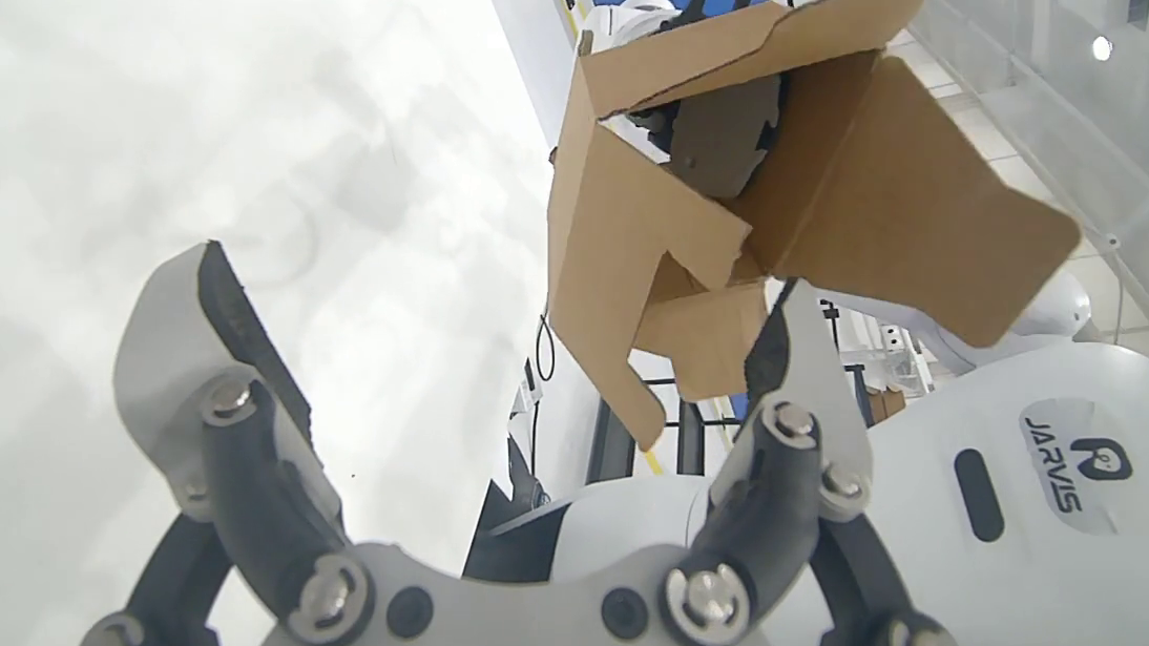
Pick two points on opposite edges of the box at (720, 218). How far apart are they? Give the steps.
Physical size ~ 12.2 cm
Edge pixels: (549, 270), (971, 144)
Size in pixels = sqrt((971 - 549)**2 + (270 - 144)**2) = 440 px
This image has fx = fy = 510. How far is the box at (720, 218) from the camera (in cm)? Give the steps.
Depth = focal length * physical size / size in pixels = 510 * 12.2 / 440 = 14.1 cm
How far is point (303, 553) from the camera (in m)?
0.064
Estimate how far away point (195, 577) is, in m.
0.075
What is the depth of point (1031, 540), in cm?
29.9
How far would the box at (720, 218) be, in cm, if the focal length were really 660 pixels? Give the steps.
Depth = focal length * physical size / size in pixels = 660 * 12.2 / 440 = 18.3 cm
